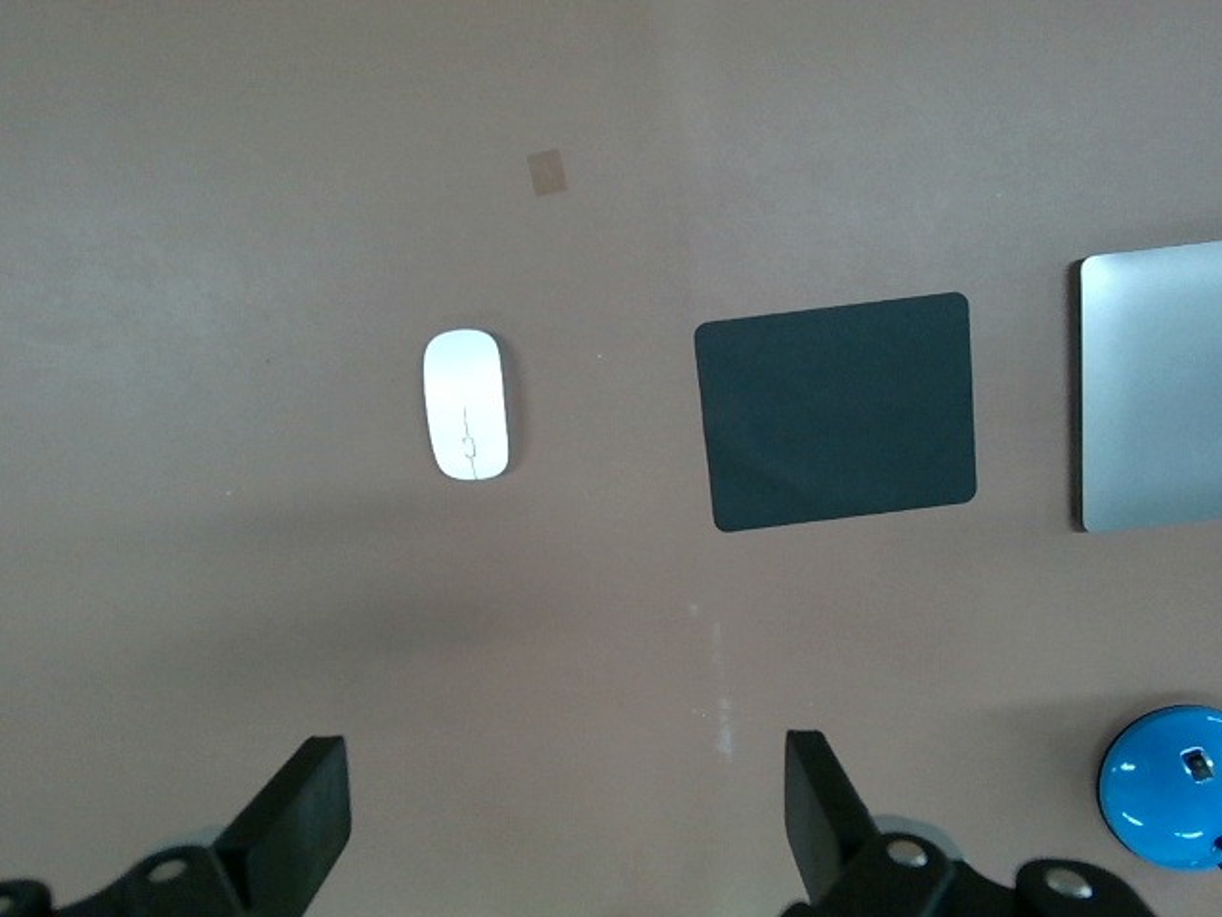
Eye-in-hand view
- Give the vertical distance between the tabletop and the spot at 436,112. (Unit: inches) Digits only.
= 0.0
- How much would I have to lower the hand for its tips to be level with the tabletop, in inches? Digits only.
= 16.3
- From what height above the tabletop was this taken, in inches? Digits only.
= 22.2
